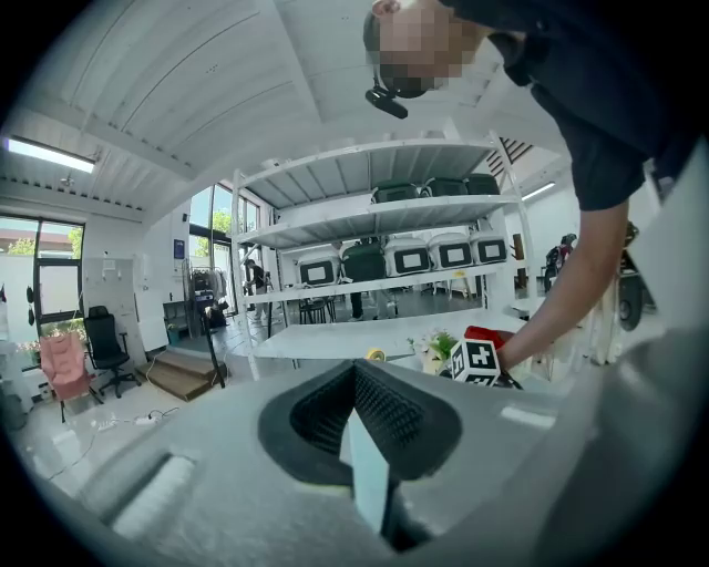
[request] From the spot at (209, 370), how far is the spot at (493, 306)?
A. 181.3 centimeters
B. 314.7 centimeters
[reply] B
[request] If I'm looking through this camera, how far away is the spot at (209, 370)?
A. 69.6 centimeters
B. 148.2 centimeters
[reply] B
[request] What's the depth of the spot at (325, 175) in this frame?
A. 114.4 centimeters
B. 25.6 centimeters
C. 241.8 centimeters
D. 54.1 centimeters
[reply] A
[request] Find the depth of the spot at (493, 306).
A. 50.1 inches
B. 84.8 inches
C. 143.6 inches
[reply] A
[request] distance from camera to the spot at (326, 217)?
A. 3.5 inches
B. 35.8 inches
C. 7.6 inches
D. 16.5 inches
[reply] B
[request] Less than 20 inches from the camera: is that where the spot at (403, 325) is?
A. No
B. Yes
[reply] A
